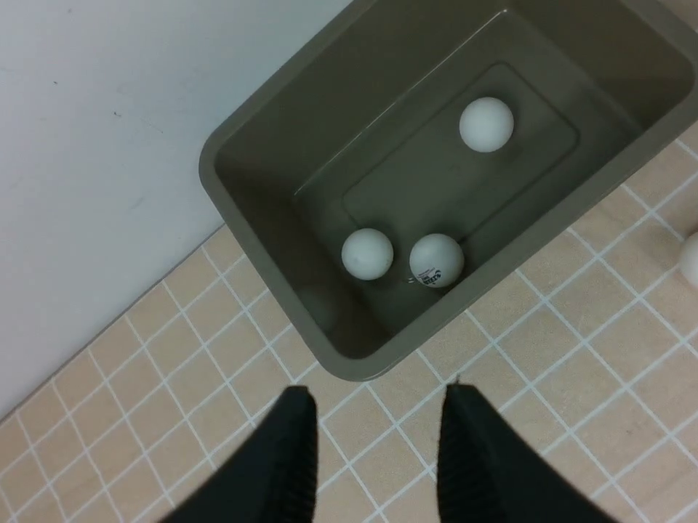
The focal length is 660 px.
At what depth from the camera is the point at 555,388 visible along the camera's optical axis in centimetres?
45.2

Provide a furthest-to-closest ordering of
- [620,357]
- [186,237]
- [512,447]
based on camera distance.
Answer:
[186,237]
[620,357]
[512,447]

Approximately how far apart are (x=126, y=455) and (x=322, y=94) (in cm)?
33.8

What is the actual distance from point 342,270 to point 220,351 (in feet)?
0.41

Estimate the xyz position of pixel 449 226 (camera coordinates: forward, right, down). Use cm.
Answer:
(50.9, 7.8, -2.7)

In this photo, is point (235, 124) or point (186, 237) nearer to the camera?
point (235, 124)

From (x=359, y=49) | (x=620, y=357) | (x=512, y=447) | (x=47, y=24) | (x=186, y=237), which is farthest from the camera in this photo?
(x=186, y=237)

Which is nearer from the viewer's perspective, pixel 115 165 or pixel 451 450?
pixel 451 450

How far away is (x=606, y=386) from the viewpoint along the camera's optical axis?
442 millimetres

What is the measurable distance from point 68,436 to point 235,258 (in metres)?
0.21

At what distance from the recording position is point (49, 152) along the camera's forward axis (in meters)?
0.43

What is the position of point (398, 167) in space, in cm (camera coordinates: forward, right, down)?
(53.7, 4.1, -7.7)

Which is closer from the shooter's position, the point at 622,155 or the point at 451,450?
the point at 451,450

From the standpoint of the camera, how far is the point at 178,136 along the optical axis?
487 mm

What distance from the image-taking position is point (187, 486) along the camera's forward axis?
52.7 cm

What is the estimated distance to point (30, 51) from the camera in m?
0.37

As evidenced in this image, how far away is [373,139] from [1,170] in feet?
0.91

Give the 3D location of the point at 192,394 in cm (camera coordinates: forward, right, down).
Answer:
(54.9, -13.0, 11.1)

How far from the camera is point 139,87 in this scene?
434mm

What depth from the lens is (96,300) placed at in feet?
1.88

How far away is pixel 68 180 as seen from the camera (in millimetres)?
458

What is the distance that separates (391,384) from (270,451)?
0.41 m

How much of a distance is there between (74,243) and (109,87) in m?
0.14
